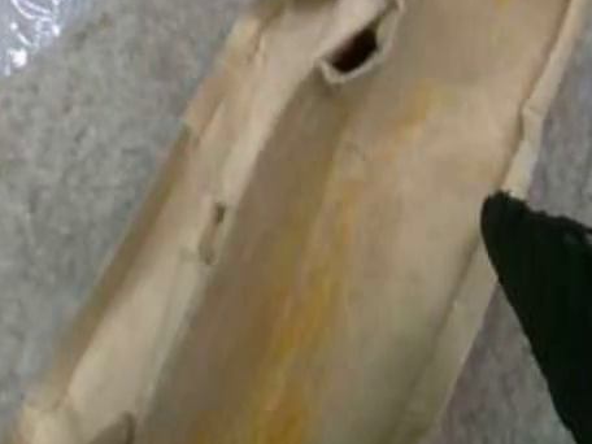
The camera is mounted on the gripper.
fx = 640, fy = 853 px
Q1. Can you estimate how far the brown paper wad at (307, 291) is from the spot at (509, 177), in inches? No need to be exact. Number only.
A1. 2

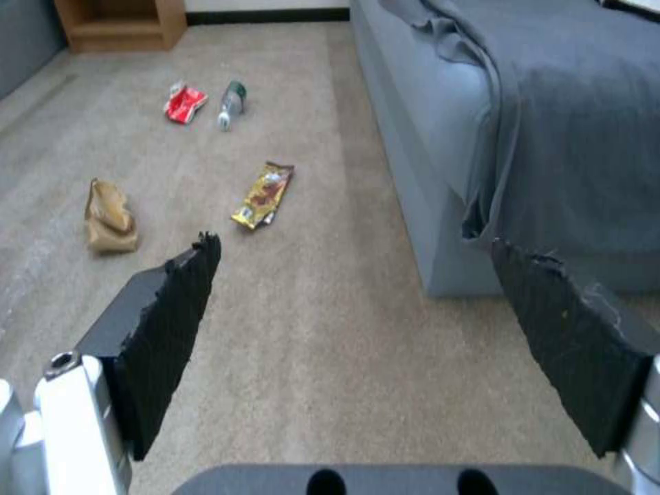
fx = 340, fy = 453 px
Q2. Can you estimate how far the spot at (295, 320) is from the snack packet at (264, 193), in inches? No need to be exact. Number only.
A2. 11

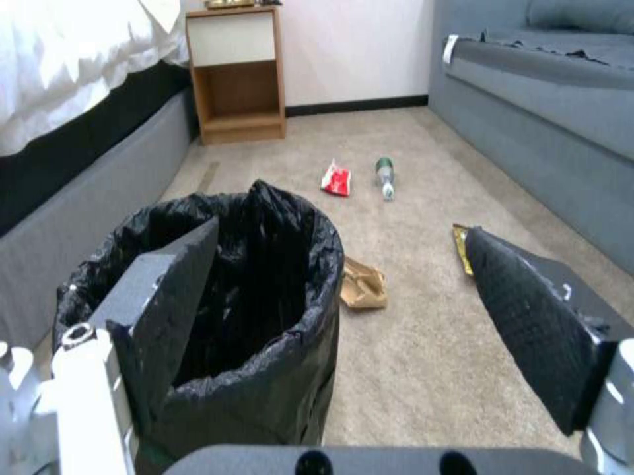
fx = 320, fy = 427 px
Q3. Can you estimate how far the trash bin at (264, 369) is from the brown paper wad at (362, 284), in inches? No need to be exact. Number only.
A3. 19

